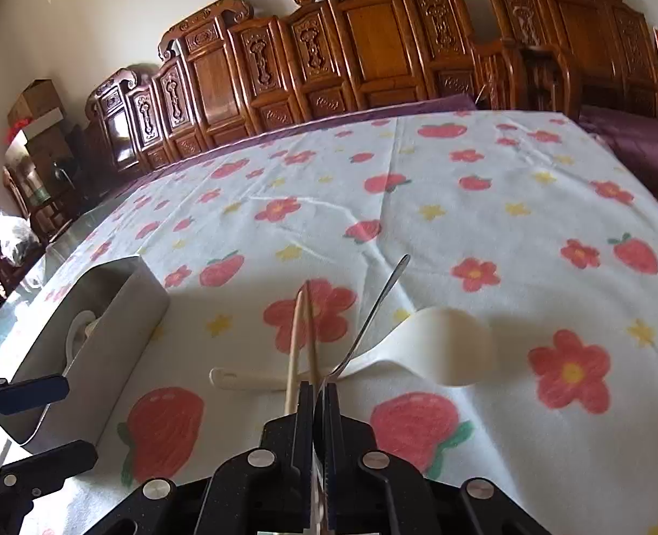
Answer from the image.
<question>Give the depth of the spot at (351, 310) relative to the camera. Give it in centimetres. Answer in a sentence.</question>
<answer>The camera is separated from the spot at (351, 310) by 22.7 cm.</answer>
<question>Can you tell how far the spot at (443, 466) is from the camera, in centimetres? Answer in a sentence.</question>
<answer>The picture puts the spot at (443, 466) at a depth of 13.0 cm.</answer>
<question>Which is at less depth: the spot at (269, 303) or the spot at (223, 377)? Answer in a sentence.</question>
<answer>Comparing the spot at (269, 303) and the spot at (223, 377), the smaller distance from the camera belongs to the spot at (223, 377).</answer>
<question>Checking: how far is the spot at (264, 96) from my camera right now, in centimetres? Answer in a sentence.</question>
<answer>Along the camera's viewing axis, the spot at (264, 96) is 122.4 cm out.</answer>
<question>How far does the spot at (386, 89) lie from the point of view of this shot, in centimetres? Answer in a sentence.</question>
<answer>The camera sees the spot at (386, 89) at a depth of 108.6 cm.</answer>
